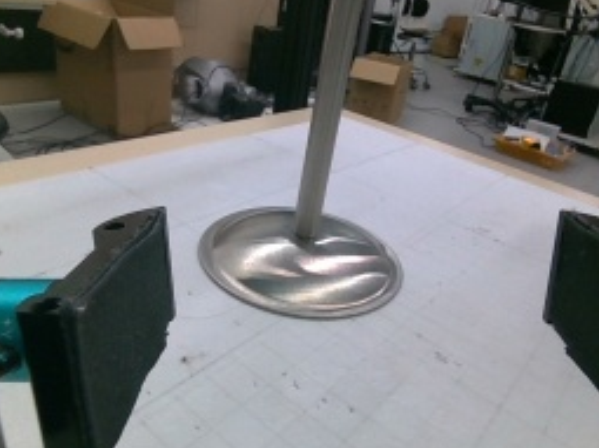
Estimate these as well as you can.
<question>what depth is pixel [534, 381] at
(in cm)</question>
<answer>29.2</answer>
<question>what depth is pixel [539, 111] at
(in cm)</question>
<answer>340.7</answer>
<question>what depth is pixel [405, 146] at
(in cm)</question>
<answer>65.6</answer>
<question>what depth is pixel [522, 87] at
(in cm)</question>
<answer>353.8</answer>
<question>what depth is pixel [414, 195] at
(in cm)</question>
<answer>51.1</answer>
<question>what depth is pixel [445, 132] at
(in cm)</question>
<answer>301.1</answer>
